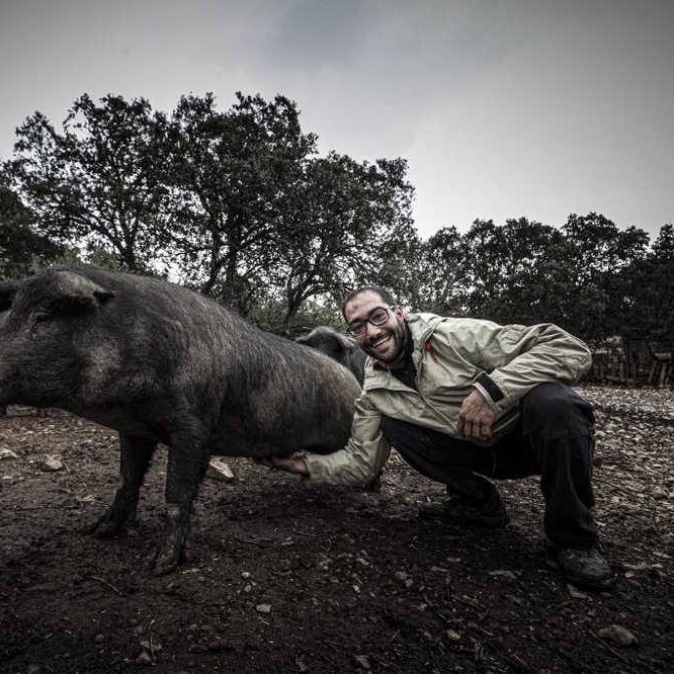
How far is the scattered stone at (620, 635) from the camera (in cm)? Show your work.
Edge pixels: (600, 629), (637, 643)
Actual size ≈ 17.6 cm
Apparent size = √((637 − 600)² + (643 − 629)²) = 40 px
Focal length ≈ 420 px
Depth = focal length × actual size ÷ apparent size = 420 × 17.6 ÷ 40 = 184.8 cm
